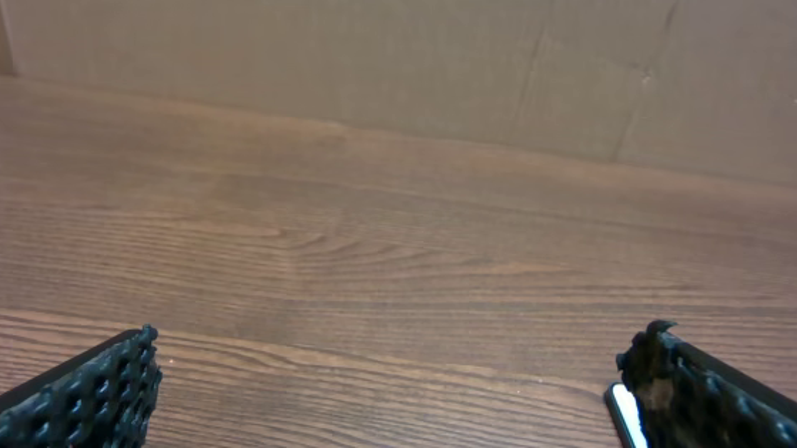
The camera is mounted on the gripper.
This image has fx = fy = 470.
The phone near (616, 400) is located 267 millimetres from the end effector's fingertips.
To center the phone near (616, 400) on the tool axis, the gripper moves 151 millimetres right and 175 millimetres down.
